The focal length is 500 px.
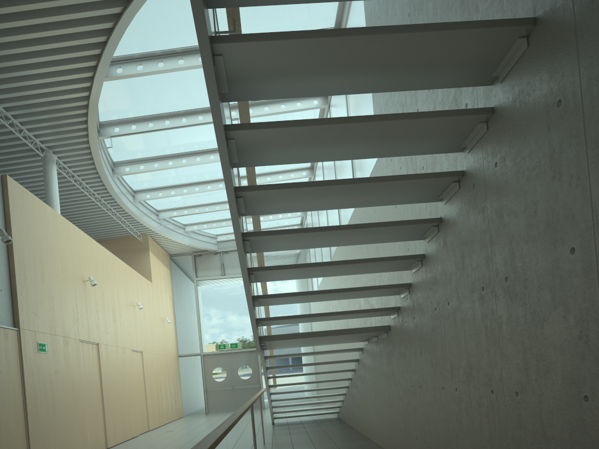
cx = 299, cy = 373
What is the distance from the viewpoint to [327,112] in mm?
9265

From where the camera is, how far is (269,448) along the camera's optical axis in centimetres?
768

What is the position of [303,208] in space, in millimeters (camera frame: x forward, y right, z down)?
(3641, 32, -1208)

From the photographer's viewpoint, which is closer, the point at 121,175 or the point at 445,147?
the point at 445,147

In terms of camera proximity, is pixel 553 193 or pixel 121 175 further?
pixel 121 175

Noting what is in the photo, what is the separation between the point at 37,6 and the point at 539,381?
6.28 m

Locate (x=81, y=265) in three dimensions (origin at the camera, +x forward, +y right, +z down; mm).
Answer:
(8980, -3948, -1943)

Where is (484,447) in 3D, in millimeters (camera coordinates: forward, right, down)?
(3350, 1244, 502)

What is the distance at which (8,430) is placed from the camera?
20.3ft

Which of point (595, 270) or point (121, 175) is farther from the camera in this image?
point (121, 175)

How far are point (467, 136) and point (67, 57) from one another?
221 inches

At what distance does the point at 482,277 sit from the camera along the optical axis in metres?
3.14

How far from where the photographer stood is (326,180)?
10.6 ft

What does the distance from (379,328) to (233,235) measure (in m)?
12.9

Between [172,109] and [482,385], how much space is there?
795 cm

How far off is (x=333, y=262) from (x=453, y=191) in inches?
44.4

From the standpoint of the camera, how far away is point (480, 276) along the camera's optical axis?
10.4ft

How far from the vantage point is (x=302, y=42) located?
7.53 feet

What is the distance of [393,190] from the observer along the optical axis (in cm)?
344

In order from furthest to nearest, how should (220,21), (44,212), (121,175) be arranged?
(121,175) → (44,212) → (220,21)

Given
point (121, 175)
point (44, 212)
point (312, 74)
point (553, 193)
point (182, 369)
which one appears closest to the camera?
point (553, 193)

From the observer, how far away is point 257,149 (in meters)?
2.98

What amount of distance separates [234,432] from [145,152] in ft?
19.9
